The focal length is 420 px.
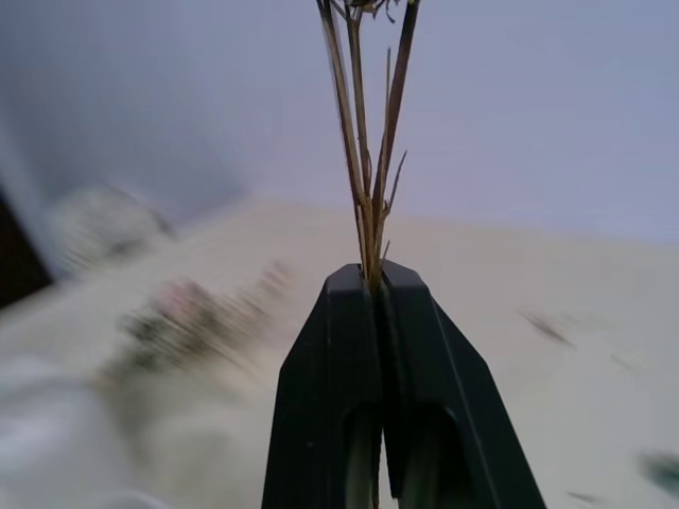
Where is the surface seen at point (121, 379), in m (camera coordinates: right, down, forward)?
(-0.234, 0.139, 0.458)

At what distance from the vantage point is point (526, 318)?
0.425 m

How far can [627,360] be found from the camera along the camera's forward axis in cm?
35.2

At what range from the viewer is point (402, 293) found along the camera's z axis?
77 millimetres

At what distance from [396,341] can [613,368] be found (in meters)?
0.368

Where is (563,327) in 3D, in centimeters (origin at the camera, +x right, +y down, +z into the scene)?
(22.3, 7.2, 40.2)

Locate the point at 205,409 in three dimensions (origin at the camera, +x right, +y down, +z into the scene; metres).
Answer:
(-0.124, 0.151, 0.402)

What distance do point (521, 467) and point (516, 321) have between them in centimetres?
40.1

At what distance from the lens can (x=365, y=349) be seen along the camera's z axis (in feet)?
0.217

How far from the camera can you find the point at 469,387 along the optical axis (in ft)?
0.207

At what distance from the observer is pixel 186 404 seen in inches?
16.20

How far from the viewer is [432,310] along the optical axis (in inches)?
2.91

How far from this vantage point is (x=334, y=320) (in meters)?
0.072

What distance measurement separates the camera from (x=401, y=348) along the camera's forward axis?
0.067 m
